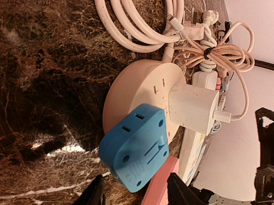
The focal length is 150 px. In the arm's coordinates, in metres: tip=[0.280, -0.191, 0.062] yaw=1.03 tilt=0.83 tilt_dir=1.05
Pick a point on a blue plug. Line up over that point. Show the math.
Blue plug: pixel (135, 147)
Going straight down, the gripper lands at: (132, 176)
Error right in the image: about 0.004 m
Error up in the image: about 0.027 m
Image right, in the arm's axes = (cos(yaw), sin(yaw)) = (cos(1.03), sin(1.03)) = (0.515, 0.857)
Image up, in the arm's axes = (-sin(yaw), cos(yaw)) = (-0.857, 0.515)
Move = error right * image right + error up * image up = 0.004 * (0.515, 0.857) + 0.027 * (-0.857, 0.515) = (-0.021, 0.017) m
New position = tip + move = (0.280, -0.191) + (-0.021, 0.017) = (0.259, -0.174) m
Distance to move = sqrt((-0.021)^2 + 0.017^2) = 0.027 m
Lined up before the move (within 0.02 m)? 0.027 >= 0.02, so no
